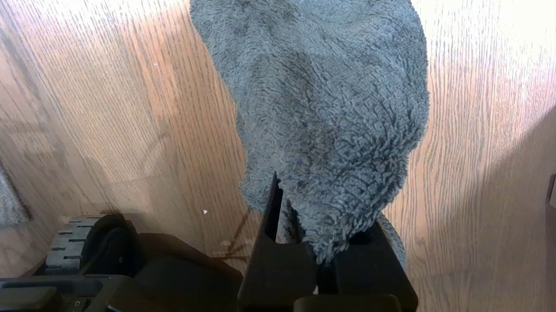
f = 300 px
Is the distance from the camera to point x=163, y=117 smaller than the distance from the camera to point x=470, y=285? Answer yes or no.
Yes
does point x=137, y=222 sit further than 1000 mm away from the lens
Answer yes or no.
No
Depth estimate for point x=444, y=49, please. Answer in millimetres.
Roughly 411 mm from the viewpoint.
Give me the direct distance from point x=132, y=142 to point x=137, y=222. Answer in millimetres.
Approximately 152 mm.
